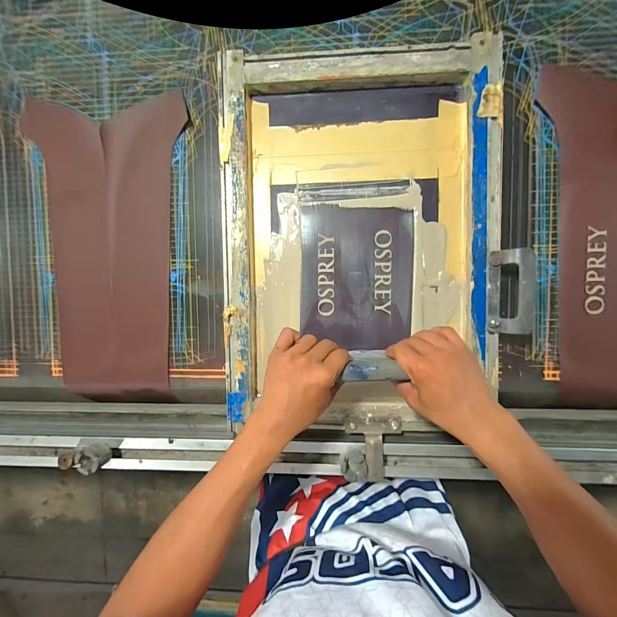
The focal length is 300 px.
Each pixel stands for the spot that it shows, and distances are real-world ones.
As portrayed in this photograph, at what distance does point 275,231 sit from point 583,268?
0.46 metres

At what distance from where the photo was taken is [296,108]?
45.4 centimetres

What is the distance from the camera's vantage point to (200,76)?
1.547 feet

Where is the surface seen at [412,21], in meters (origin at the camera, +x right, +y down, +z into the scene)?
(0.155, -0.427, 0.443)

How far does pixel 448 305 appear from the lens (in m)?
0.45

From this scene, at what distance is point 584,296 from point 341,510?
1.554 ft

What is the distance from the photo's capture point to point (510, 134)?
1.425ft

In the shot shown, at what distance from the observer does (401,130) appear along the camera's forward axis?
0.44m

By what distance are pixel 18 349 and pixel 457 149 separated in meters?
0.78

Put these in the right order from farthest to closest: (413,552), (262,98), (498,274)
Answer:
(262,98)
(498,274)
(413,552)

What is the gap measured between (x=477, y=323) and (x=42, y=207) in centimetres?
72.1

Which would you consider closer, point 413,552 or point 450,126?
point 413,552

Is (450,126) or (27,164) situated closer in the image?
(450,126)

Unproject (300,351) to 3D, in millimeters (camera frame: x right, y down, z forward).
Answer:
(-9, 49, 336)

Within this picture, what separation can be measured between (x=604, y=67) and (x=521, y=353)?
0.42 m

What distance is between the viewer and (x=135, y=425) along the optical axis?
495 mm

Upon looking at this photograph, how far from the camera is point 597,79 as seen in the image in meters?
0.42

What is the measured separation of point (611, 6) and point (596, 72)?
98mm

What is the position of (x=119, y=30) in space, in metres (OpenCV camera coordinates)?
(-0.310, -0.454, 0.487)

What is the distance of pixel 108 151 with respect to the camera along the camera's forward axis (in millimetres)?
472

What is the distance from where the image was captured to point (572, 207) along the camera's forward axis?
44.4cm

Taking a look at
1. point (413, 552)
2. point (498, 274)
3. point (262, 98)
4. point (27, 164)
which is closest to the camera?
point (413, 552)
